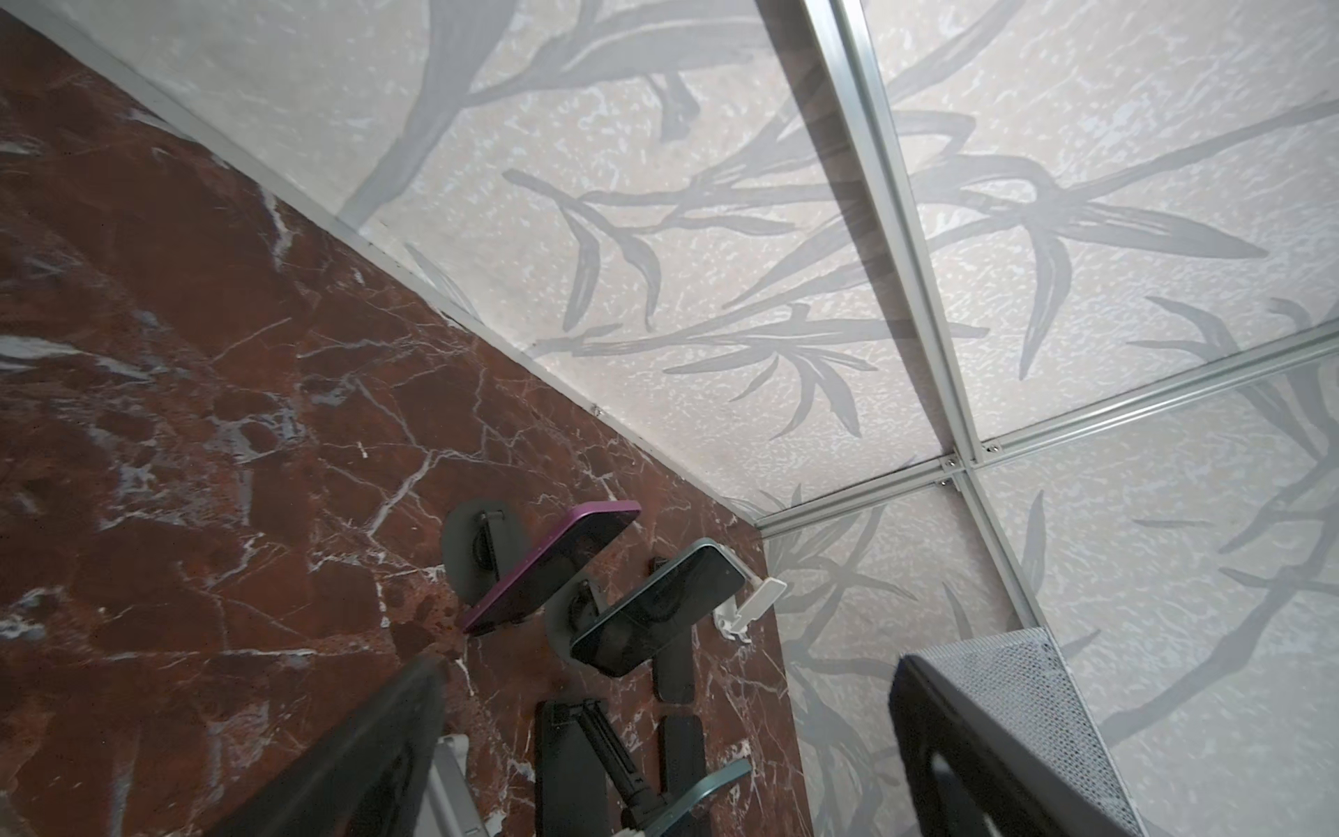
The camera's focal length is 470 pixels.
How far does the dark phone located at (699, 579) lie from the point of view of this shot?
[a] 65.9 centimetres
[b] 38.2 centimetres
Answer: b
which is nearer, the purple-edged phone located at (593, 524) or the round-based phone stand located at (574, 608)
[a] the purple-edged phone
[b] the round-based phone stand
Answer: a
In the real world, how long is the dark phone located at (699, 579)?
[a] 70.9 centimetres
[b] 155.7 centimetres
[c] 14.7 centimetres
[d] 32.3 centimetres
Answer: c
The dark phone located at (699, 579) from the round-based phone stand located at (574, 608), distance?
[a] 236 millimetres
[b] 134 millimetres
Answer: b
